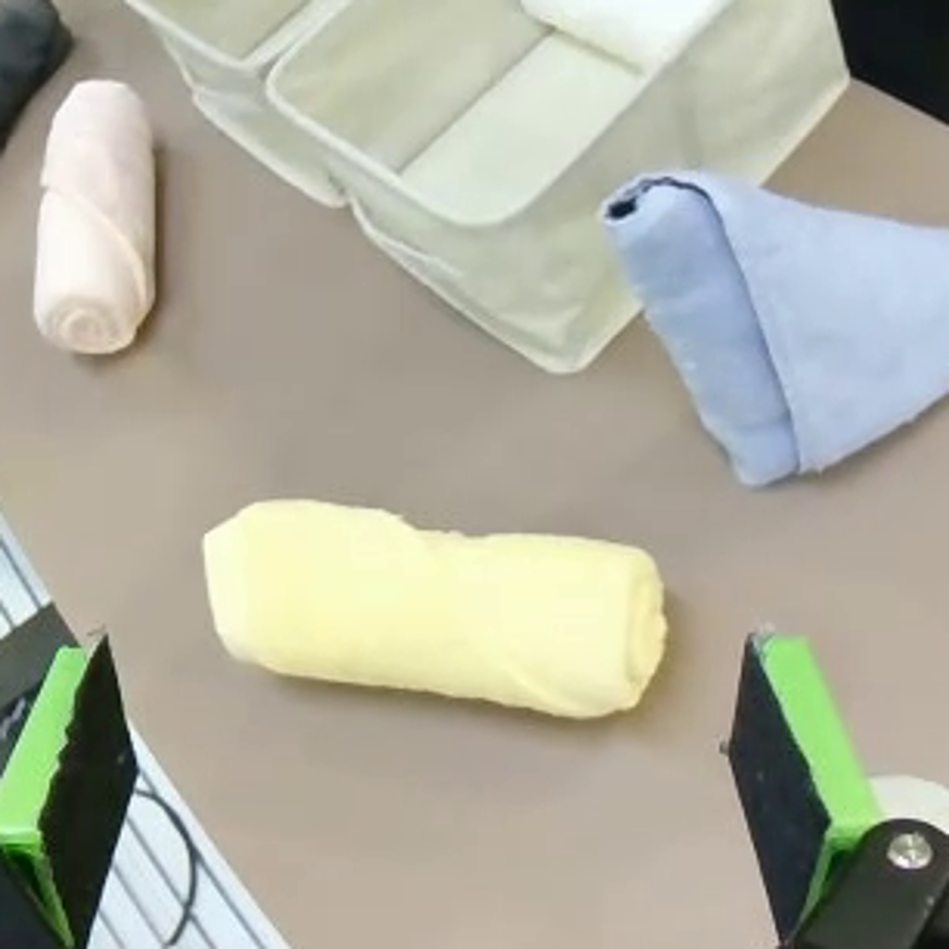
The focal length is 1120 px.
The distance between the camera and the blue cone towel at x=823, y=320 comes out to 48.2 cm.
Edge to edge, the yellow roll at x=432, y=606 spans 8.1 cm.
The physical width of the pink roll at x=94, y=209 comes out to 8.8 cm.
